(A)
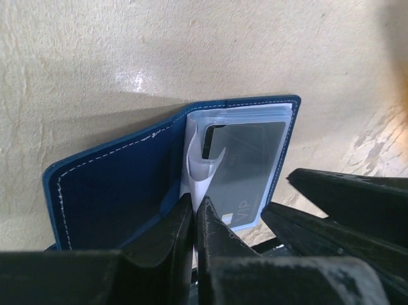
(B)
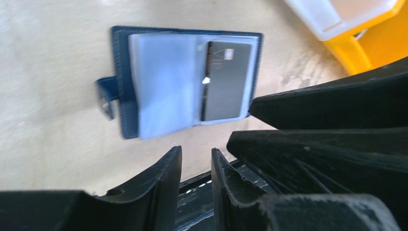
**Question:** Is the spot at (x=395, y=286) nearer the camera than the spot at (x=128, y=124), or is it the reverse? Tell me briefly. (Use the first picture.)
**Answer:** The spot at (x=395, y=286) sits closer.

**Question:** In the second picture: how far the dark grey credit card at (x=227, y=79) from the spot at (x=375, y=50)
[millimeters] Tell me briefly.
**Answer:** Close to 247 millimetres.

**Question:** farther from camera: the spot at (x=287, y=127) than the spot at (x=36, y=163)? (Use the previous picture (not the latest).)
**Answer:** yes

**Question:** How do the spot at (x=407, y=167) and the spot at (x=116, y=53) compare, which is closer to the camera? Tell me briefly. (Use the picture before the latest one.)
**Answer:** The spot at (x=116, y=53) is nearer.

